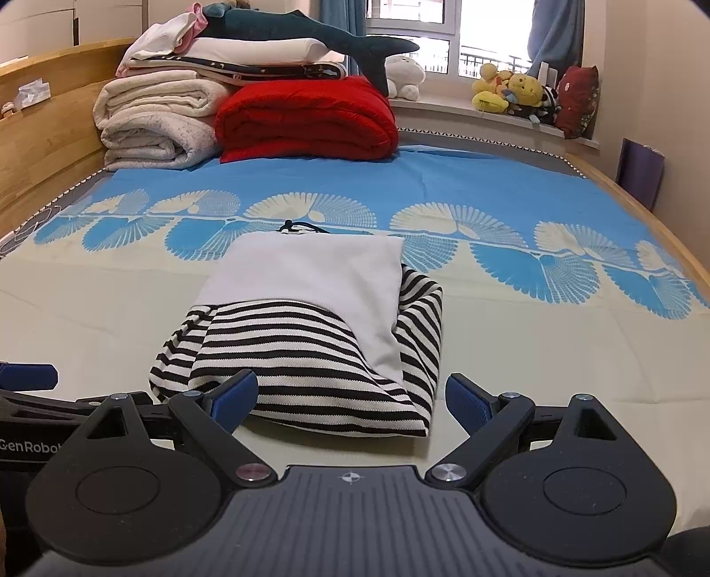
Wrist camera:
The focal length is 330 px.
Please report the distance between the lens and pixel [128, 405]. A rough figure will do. 0.07 meters
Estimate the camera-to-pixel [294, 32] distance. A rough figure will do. 0.87 meters
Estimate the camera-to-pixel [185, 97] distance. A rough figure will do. 0.88 meters
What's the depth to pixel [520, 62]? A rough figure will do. 1.53 meters
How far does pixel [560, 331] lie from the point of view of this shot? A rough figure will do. 0.40 meters
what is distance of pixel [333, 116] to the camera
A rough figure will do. 0.86 meters
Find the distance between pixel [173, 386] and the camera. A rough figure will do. 0.26 meters
